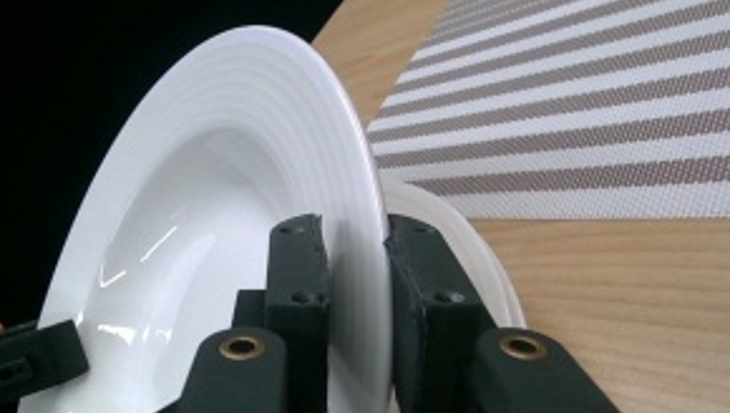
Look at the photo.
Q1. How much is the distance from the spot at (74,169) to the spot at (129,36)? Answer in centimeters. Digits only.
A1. 29.9

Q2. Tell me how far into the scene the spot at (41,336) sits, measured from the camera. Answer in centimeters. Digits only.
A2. 20.0

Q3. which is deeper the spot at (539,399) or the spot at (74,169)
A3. spot at (74,169)

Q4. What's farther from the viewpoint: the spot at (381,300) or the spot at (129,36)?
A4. spot at (129,36)

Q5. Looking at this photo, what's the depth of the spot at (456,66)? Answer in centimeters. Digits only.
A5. 34.0

